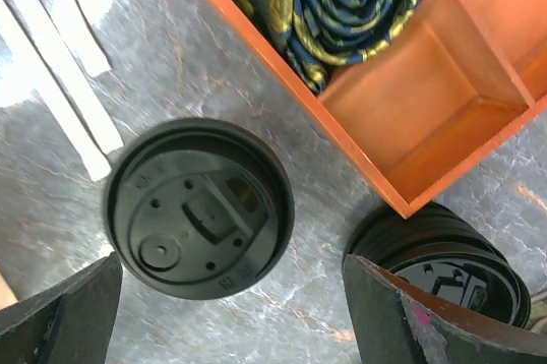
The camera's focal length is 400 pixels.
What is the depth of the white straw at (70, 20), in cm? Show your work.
Physical size ≈ 1.7 cm
Edge pixels: (57, 27), (81, 15)
Size in the image = √((81 - 57)² + (27 - 15)²) = 27 px
Distance = focal length × physical size / size in the image = 400 × 1.7 / 27 = 25.2 cm
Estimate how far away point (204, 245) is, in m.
0.18
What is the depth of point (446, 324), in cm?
8.3
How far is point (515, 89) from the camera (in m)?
0.21
